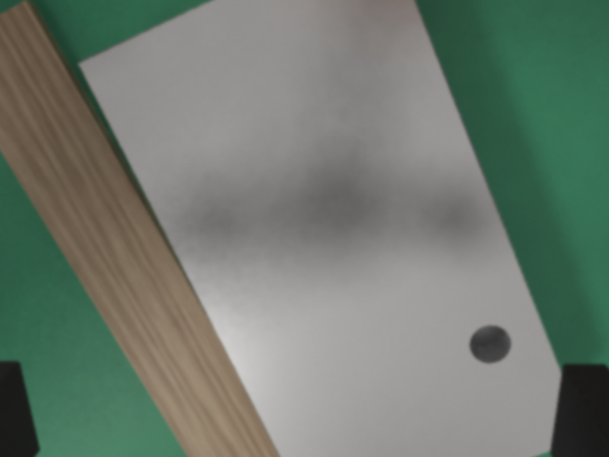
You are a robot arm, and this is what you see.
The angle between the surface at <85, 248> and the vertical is 90°.
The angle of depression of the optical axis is 73°.
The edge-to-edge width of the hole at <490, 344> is 1.1 centimeters.
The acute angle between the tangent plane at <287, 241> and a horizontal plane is 0°.
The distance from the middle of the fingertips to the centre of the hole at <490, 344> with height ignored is 5.0 centimeters.
